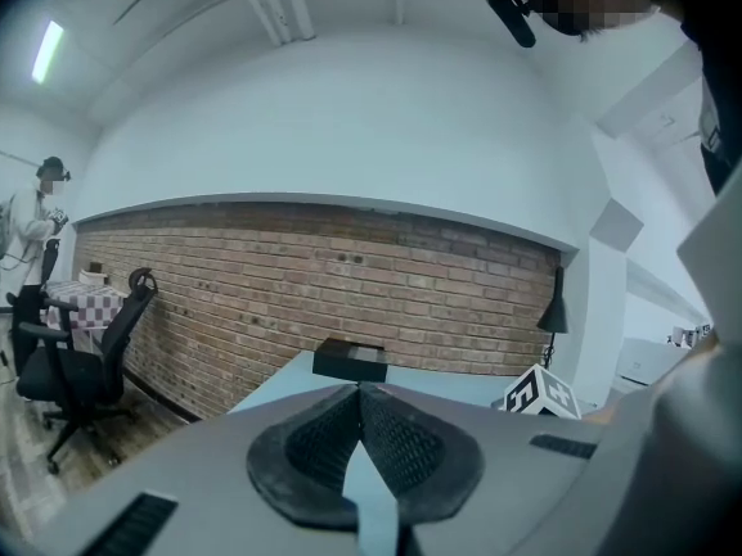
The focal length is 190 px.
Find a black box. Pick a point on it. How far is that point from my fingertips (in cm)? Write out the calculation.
Where the fingertips would meet: at (368, 379), depth: about 11.0 cm
Black box: at (351, 361), depth: about 62.3 cm
Ahead = object depth - fingertip depth = 62.3 - 11.0 = 51.3 cm
Right of the fingertips: about -1.9 cm
Down from the fingertips: about 18.5 cm
Total distance = sqrt(ahead^2 + right^2 + down^2) = sqrt(51.3^2 + (-1.9)^2 + 18.5^2) = 54.6 cm
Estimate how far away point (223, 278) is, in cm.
91.2
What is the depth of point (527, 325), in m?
0.760
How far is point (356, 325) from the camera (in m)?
0.840
